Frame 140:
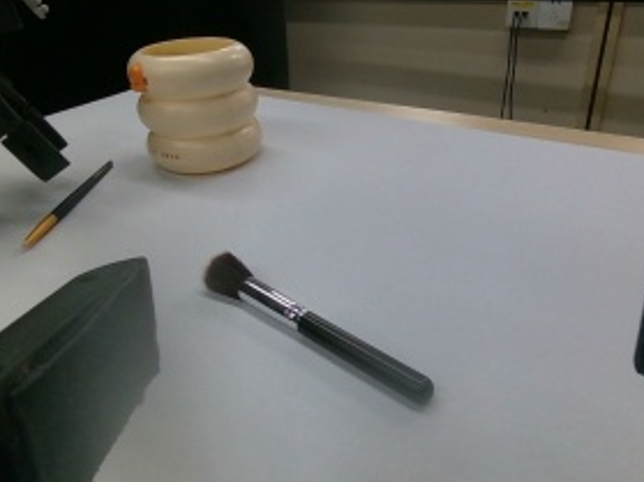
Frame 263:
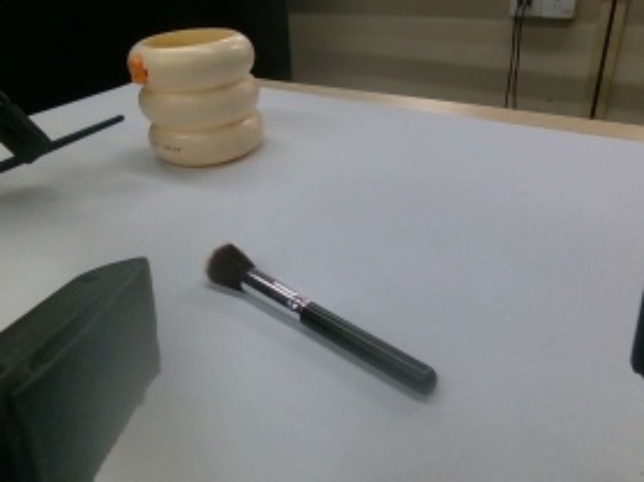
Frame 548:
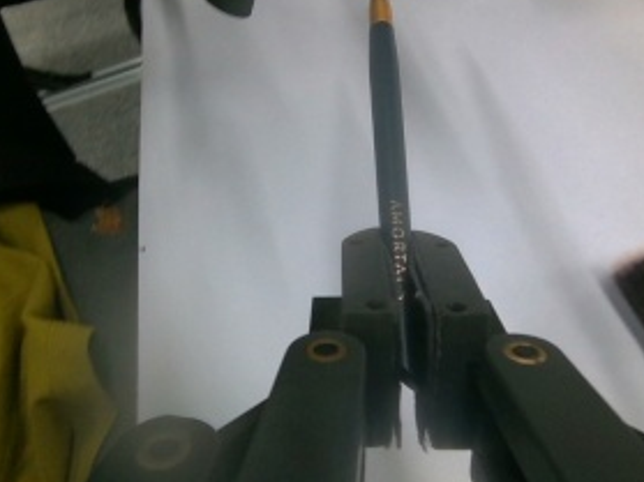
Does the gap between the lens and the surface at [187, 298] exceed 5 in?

yes

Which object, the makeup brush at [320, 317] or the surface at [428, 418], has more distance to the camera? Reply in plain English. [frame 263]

Looks like the makeup brush at [320, 317].

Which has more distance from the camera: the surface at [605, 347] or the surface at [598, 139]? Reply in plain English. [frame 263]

The surface at [598, 139] is the farther one.

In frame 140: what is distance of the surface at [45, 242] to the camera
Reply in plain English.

I'd estimate 14.2 in.

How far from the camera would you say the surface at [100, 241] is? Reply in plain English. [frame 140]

14.1 in.

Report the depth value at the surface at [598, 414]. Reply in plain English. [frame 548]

It's about 2.2 in away.

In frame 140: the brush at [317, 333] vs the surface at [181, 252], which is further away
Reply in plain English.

I'd go with the surface at [181, 252].

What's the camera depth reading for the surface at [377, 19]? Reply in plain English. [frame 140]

Depth: 62.0 in.

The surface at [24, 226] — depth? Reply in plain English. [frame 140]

The camera is 15.2 in from the surface at [24, 226].

